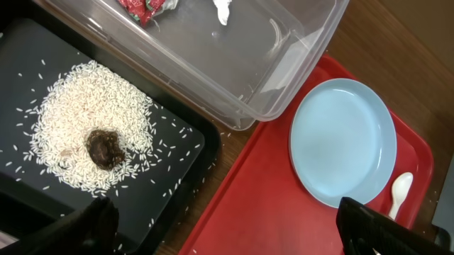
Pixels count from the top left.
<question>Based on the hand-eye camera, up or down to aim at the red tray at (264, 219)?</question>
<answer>down</answer>
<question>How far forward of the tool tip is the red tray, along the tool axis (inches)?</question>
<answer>6.0 inches</answer>
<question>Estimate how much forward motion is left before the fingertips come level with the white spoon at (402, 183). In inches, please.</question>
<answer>8.6 inches</answer>
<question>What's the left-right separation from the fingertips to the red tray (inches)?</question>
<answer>1.9 inches to the right</answer>
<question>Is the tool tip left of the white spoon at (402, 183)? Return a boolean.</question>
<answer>true</answer>
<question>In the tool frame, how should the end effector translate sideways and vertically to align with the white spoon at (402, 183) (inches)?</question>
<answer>11.0 inches to the right and 6.5 inches down</answer>
